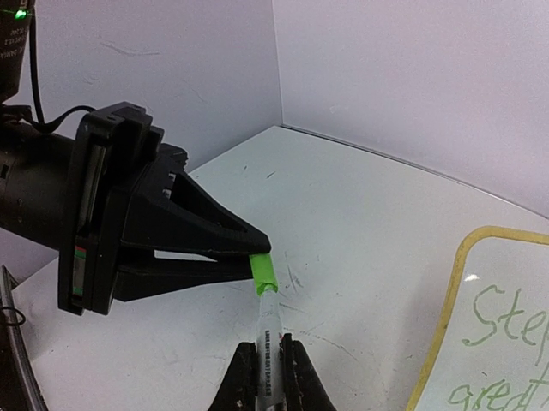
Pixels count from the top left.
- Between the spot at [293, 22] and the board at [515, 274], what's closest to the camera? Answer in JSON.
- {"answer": "board at [515, 274]"}
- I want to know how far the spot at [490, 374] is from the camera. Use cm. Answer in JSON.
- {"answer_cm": 13.1}
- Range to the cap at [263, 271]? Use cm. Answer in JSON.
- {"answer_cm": 15.3}
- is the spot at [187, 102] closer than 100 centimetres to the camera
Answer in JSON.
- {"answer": true}
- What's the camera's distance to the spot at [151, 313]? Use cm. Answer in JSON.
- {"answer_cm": 34.3}
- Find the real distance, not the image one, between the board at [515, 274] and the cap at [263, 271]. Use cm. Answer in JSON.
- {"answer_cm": 14.5}
